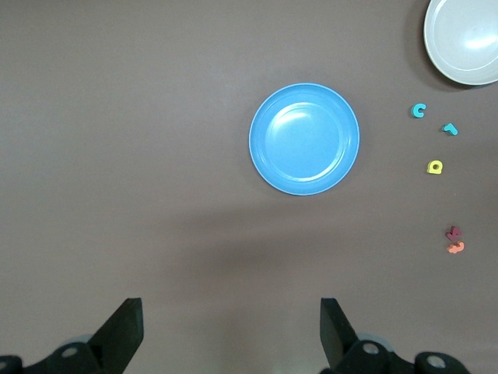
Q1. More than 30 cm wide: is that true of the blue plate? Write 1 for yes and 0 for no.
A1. 0

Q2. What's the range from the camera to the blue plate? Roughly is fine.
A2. 54 cm

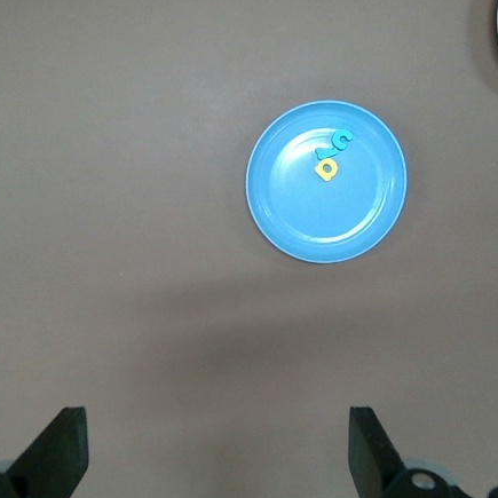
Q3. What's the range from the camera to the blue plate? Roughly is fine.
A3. 55 cm

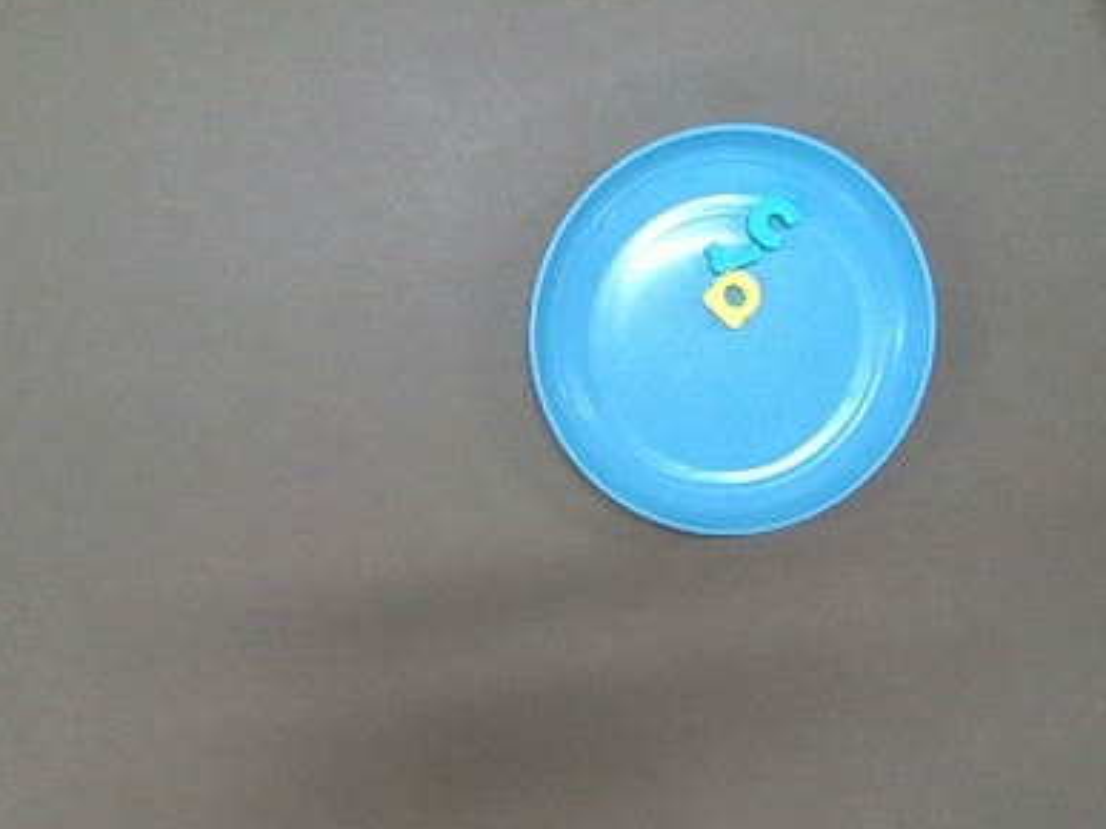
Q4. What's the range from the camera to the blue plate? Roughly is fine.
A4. 55 cm

